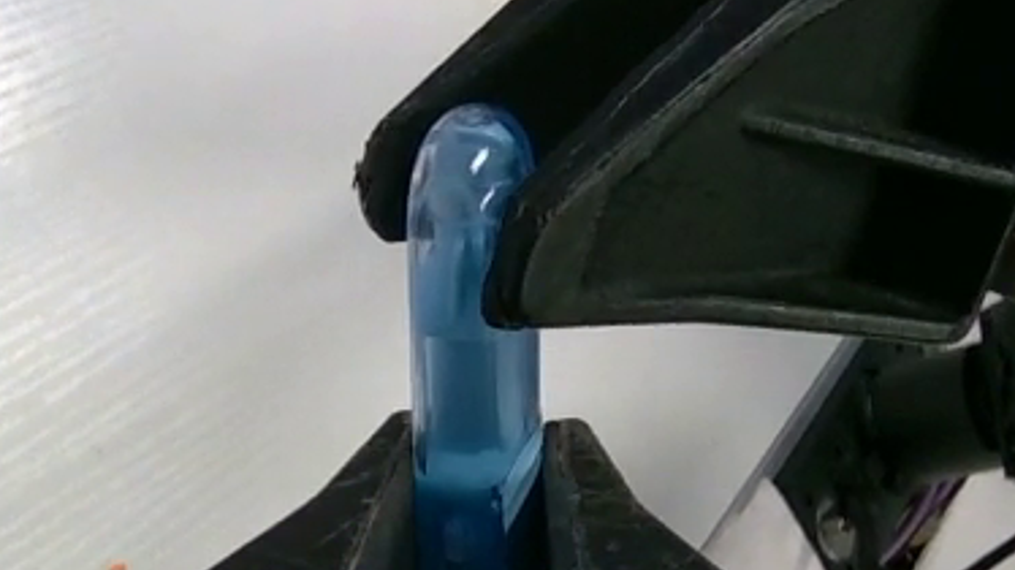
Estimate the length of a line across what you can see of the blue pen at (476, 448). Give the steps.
Physical size ~ 1.3 cm
Edge pixels: (417, 450), (539, 447)
Size in pixels = sqrt((539 - 417)**2 + (450 - 447)**2) = 122 px
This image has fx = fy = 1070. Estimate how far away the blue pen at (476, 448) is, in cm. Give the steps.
Depth = focal length * physical size / size in pixels = 1070 * 1.3 / 122 = 11.4 cm
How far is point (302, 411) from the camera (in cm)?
31.8
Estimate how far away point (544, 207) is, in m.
0.10
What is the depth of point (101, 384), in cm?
27.9
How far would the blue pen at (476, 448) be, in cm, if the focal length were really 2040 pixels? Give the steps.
Depth = focal length * physical size / size in pixels = 2040 * 1.3 / 122 = 21.7 cm
